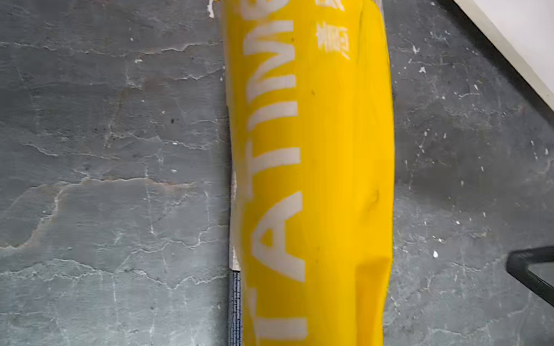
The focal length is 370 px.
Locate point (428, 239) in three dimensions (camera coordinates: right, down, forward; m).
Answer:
(0.174, 0.070, 0.401)

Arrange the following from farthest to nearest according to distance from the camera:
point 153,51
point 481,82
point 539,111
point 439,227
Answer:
point 539,111 > point 481,82 > point 439,227 > point 153,51

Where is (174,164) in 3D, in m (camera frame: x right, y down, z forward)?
(-0.072, -0.007, 0.275)

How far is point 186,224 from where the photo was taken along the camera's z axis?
0.28m

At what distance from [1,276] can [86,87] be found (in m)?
0.11

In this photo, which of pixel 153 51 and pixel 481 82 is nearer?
pixel 153 51

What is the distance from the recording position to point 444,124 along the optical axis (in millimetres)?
428

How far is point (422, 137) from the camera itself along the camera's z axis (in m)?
0.41

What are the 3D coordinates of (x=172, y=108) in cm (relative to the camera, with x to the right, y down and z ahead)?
(-7.5, -4.5, 27.7)

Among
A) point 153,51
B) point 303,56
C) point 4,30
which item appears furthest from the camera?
point 153,51

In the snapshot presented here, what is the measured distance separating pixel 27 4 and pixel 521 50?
0.49 metres

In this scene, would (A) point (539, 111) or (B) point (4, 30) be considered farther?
(A) point (539, 111)

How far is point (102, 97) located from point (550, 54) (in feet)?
1.74

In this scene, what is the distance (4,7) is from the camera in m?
0.23

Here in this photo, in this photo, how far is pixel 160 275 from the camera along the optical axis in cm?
26.7

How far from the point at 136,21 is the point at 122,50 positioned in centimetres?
2.3

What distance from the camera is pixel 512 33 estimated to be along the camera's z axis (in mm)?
402

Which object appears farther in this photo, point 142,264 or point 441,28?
point 441,28

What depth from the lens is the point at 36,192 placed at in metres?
0.24

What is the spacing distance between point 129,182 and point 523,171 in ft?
1.76

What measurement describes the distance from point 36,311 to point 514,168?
56.2 centimetres

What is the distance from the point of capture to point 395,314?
1.212 ft

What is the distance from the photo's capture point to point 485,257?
0.45m
